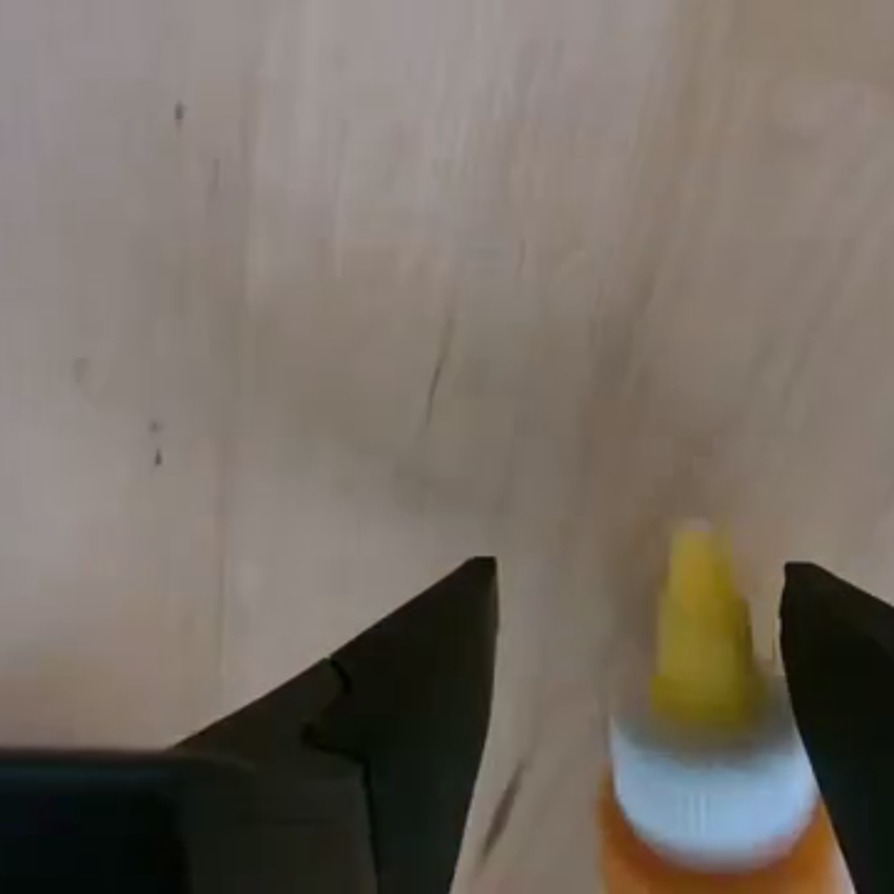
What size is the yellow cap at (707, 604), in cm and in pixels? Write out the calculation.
Real size ≈ 2.8 cm
Opposite edges: (707, 530), (707, 728)
Size in pixels = 728 − 530 = 198 px
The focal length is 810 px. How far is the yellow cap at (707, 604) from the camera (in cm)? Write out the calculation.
Distance = focal length × real size / size in pixels = 810 × 2.8 / 198 = 11.5 cm
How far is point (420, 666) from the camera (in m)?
0.073
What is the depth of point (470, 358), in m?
0.109
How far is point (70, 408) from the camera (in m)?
0.113
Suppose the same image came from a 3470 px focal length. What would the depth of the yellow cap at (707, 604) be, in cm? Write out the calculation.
Distance = focal length × real size / size in pixels = 3470 × 2.8 / 198 = 49.1 cm
